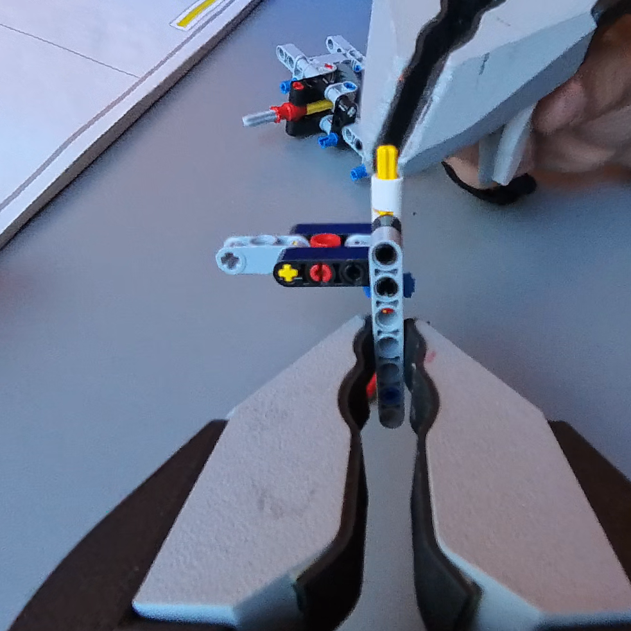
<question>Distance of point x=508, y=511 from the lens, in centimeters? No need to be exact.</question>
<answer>Maybe 7 centimeters.</answer>
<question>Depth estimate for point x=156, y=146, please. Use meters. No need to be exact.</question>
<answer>Somewhere near 0.26 meters.</answer>
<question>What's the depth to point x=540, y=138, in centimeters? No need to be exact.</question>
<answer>22 centimeters, roughly.</answer>
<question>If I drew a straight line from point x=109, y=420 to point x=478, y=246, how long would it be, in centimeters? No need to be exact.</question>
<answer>Roughly 17 centimeters in a straight line.</answer>
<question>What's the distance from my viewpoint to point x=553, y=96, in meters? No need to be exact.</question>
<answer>The depth is 0.18 meters.</answer>
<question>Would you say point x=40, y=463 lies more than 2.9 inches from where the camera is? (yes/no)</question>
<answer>yes</answer>
